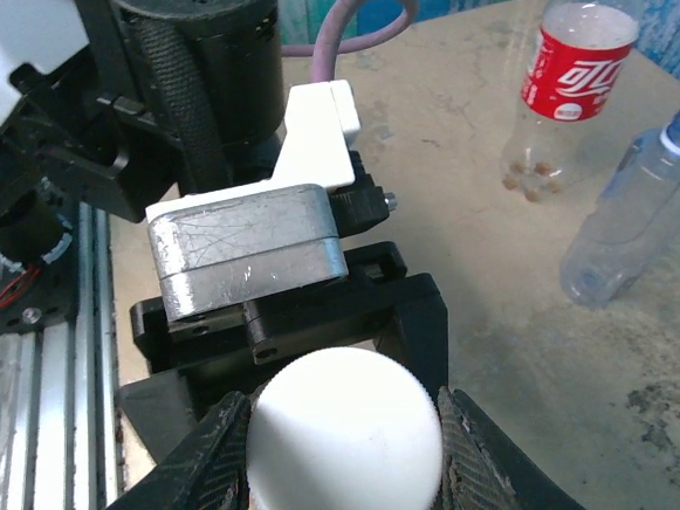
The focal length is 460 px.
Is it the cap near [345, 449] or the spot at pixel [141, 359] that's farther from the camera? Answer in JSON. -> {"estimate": "spot at pixel [141, 359]"}
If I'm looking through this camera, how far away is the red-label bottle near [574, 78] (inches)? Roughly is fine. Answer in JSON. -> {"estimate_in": 14}
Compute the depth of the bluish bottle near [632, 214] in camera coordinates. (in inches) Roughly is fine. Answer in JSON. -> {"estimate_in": 12}
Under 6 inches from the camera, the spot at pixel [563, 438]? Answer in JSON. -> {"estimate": false}
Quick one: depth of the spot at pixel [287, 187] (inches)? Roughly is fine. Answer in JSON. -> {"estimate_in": 4}
